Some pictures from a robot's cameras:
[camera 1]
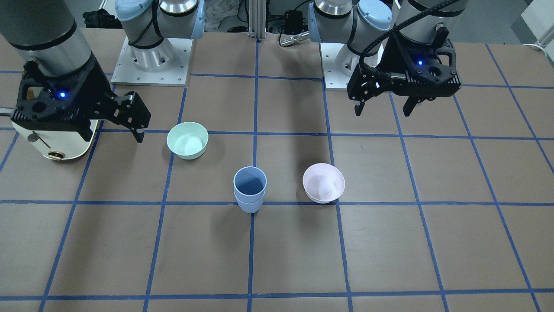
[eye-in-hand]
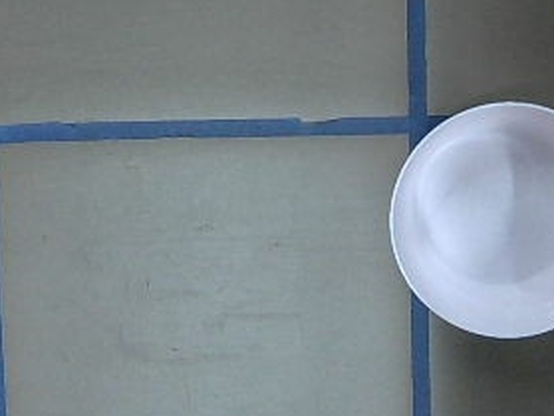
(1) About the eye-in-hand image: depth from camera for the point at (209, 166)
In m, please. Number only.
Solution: 0.514
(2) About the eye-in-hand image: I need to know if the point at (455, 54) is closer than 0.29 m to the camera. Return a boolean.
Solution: false
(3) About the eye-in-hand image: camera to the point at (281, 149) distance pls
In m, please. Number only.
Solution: 0.507
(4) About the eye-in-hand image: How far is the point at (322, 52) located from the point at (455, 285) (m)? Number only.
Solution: 0.146
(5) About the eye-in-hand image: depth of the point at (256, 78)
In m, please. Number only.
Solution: 0.502
